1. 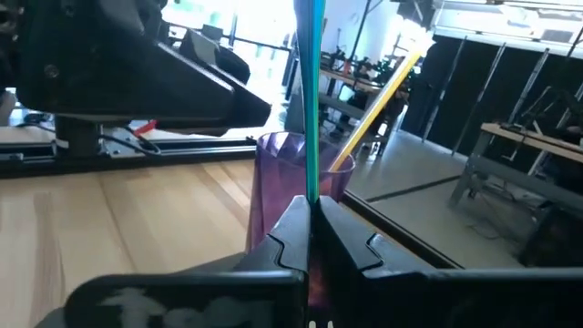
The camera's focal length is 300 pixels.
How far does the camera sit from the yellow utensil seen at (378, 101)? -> 26.6 centimeters
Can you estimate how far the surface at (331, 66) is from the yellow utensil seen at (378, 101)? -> 372.5 centimeters
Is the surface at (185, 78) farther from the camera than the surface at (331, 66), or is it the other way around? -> The surface at (331, 66)
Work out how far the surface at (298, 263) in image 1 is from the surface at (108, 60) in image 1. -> 10.7 centimeters
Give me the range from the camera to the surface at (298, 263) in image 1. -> 6.1 centimeters
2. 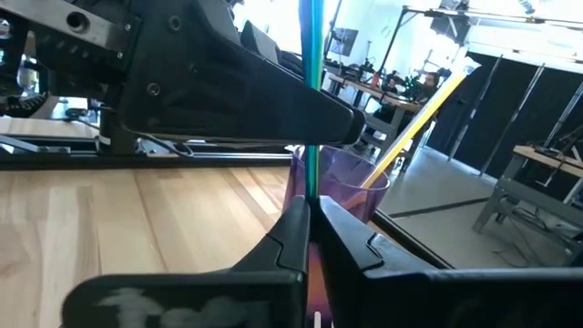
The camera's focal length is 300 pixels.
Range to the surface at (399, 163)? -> 366.8 centimeters
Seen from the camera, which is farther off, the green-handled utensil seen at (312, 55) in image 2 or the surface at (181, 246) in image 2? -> The surface at (181, 246) in image 2
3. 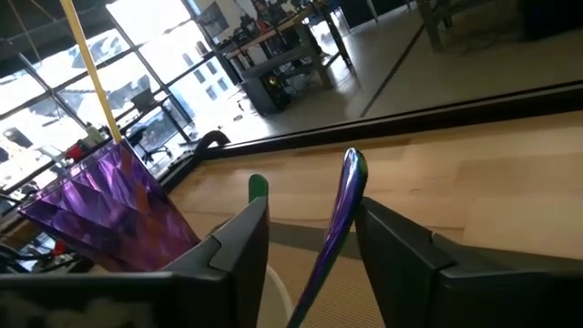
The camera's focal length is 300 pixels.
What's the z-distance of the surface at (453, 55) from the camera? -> 232.8 centimeters
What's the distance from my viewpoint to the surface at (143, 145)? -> 410.6 centimeters
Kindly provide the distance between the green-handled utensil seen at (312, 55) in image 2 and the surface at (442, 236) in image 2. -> 264.1 centimeters
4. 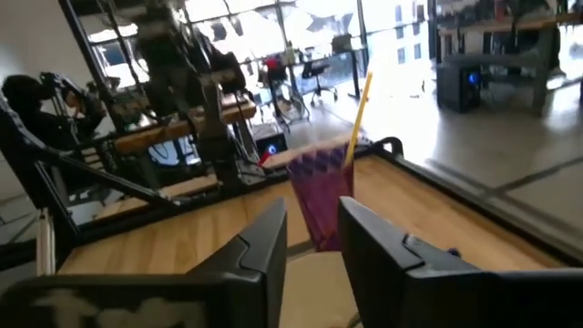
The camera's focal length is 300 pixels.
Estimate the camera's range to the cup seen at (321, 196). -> 37.8 centimeters
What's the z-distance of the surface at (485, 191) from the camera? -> 184.0 centimeters
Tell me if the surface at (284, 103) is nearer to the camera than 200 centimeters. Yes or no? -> No
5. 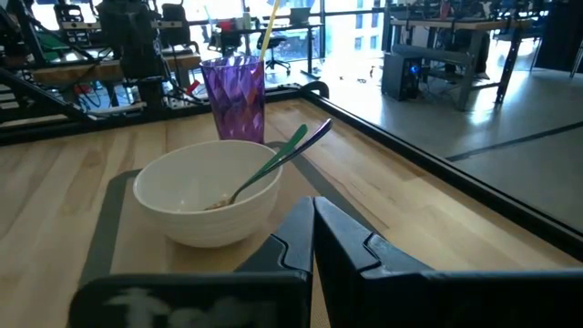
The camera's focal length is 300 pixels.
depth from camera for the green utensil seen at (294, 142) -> 30.1 centimeters
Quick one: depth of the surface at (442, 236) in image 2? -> 234.6 centimeters
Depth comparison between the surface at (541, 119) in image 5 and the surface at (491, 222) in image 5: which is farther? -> The surface at (541, 119) in image 5
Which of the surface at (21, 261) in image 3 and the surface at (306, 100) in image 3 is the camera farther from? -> The surface at (306, 100) in image 3
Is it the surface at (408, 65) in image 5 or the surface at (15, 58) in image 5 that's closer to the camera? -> The surface at (15, 58) in image 5
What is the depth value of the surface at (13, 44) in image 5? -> 144.9 centimeters
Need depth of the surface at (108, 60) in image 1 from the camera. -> 11.3 centimeters
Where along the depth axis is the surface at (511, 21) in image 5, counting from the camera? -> 276.3 centimeters
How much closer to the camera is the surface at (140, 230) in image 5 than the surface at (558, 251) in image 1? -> 165.4 centimeters
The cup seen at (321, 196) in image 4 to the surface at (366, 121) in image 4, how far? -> 330.2 centimeters
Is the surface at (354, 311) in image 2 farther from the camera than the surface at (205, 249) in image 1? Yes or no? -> No
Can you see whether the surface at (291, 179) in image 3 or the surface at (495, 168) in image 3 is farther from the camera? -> The surface at (291, 179) in image 3
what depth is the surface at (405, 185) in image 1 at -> 298.6 centimeters
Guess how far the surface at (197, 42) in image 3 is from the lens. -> 459.4 centimeters
